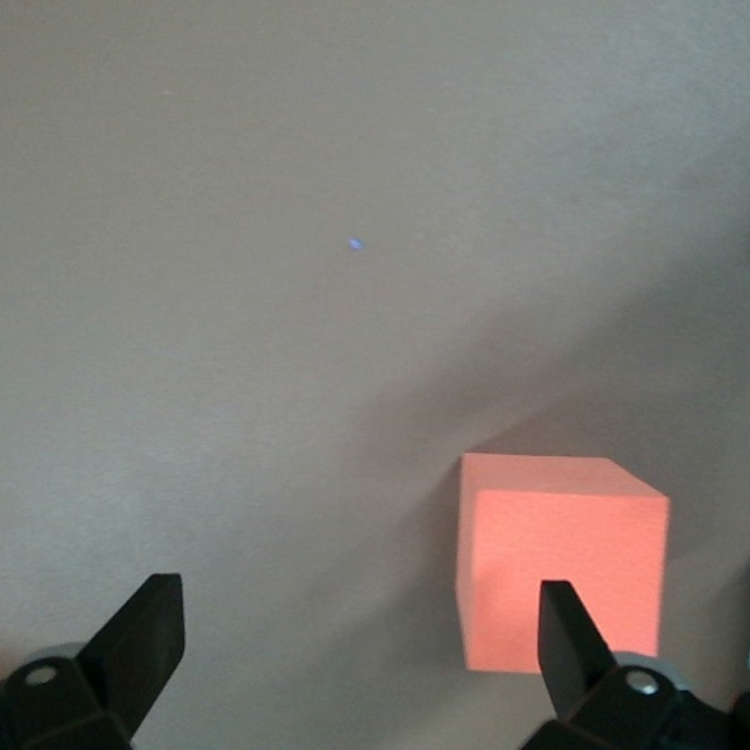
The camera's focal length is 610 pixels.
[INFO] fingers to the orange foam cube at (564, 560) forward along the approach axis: 0.025 m
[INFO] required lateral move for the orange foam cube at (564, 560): right
